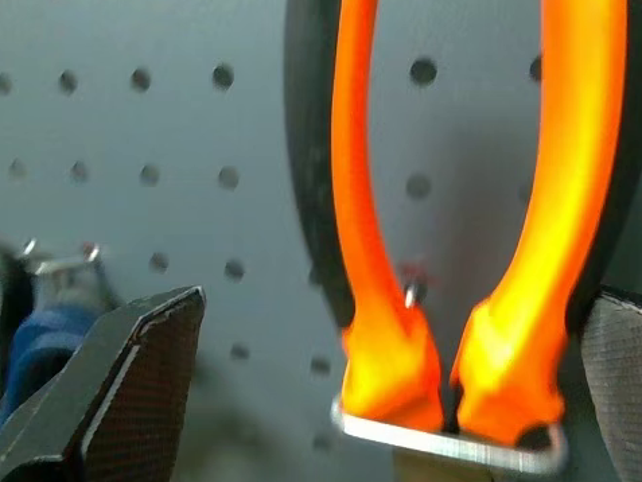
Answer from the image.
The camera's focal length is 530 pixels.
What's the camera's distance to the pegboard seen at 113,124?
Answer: around 16 cm
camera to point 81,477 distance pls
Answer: around 6 cm
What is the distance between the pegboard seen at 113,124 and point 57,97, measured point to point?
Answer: around 2 cm
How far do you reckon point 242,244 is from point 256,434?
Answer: around 7 cm
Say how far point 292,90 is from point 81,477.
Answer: around 6 cm
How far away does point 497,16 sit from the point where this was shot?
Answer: around 12 cm
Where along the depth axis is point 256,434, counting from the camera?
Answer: around 17 cm
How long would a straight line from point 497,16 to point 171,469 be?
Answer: around 11 cm
